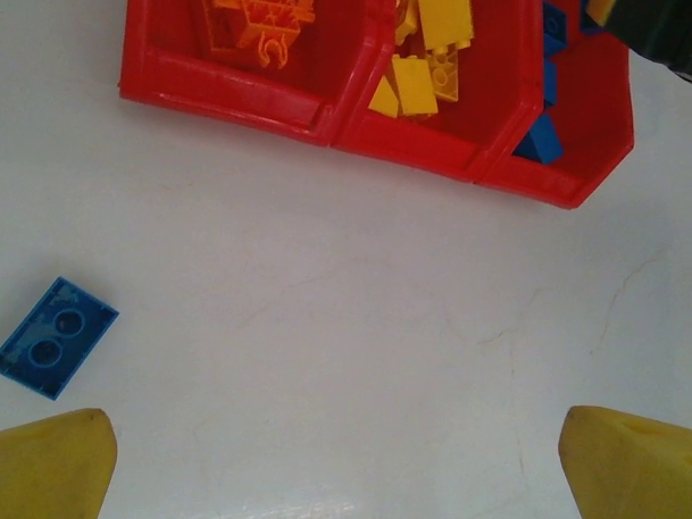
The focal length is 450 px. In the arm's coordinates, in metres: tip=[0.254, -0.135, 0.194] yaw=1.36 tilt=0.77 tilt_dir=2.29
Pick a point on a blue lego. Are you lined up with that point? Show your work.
Blue lego: at (67, 323)
Spot straight below the gripper: (176, 368)
Gap right in the picture ≈ -0.054 m
Gap up in the picture ≈ 0.025 m
Picture right, in the arm's axes = (cos(yaw), sin(yaw)) = (cos(1.36), sin(1.36)) = (0.209, 0.978)
Picture up, in the arm's axes = (-sin(yaw), cos(yaw)) = (-0.978, 0.209)
Move = gap right × picture right + gap up × picture up = -0.054 × (0.209, 0.978) + 0.025 × (-0.978, 0.209) = (-0.036, -0.048) m
New position = tip + move = (0.254, -0.135) + (-0.036, -0.048) = (0.218, -0.183) m
Length of the move = √((-0.036)² + (-0.048)²) = 0.060 m
Lined up (within 0.02 m)? 0.060 ≥ 0.02, so no
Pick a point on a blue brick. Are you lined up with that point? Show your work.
Blue brick: at (553, 16)
Spot straight below the gripper: (176, 368)
Gap right in the picture ≈ 0.288 m
Gap up in the picture ≈ 0.284 m
Picture right, in the arm's axes = (cos(yaw), sin(yaw)) = (cos(1.36), sin(1.36)) = (0.209, 0.978)
Picture up, in the arm's axes = (-sin(yaw), cos(yaw)) = (-0.978, 0.209)
Move = gap right × picture right + gap up × picture up = 0.288 × (0.209, 0.978) + 0.284 × (-0.978, 0.209) = (-0.218, 0.341) m
New position = tip + move = (0.254, -0.135) + (-0.218, 0.341) = (0.036, 0.206) m
Length of the move = √((-0.218)² + 0.341²) = 0.405 m
Lined up (within 0.02 m)? 0.405 ≥ 0.02, so no
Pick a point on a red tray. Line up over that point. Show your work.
Red tray: at (314, 101)
Spot straight below the gripper: (176, 368)
Gap right in the picture ≈ 0.060 m
Gap up in the picture ≈ 0.149 m
Picture right, in the arm's axes = (cos(yaw), sin(yaw)) = (cos(1.36), sin(1.36)) = (0.209, 0.978)
Picture up, in the arm's axes = (-sin(yaw), cos(yaw)) = (-0.978, 0.209)
Move = gap right × picture right + gap up × picture up = 0.060 × (0.209, 0.978) + 0.149 × (-0.978, 0.209) = (-0.133, 0.090) m
New position = tip + move = (0.254, -0.135) + (-0.133, 0.090) = (0.121, -0.045) m
Length of the move = √((-0.133)² + 0.090²) = 0.161 m
Lined up before moving (within 0.02 m)? 0.161 ≥ 0.02, so no
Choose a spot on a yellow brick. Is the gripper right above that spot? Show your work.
Yellow brick: at (445, 13)
Spot straight below the gripper: (176, 368)
Gap right in the picture ≈ 0.151 m
Gap up in the picture ≈ 0.229 m
Picture right, in the arm's axes = (cos(yaw), sin(yaw)) = (cos(1.36), sin(1.36)) = (0.209, 0.978)
Picture up, in the arm's axes = (-sin(yaw), cos(yaw)) = (-0.978, 0.209)
Move = gap right × picture right + gap up × picture up = 0.151 × (0.209, 0.978) + 0.229 × (-0.978, 0.209) = (-0.192, 0.196) m
New position = tip + move = (0.254, -0.135) + (-0.192, 0.196) = (0.062, 0.061) m
Length of the move = √((-0.192)² + 0.196²) = 0.274 m
Lined up (within 0.02 m)? 0.274 ≥ 0.02, so no
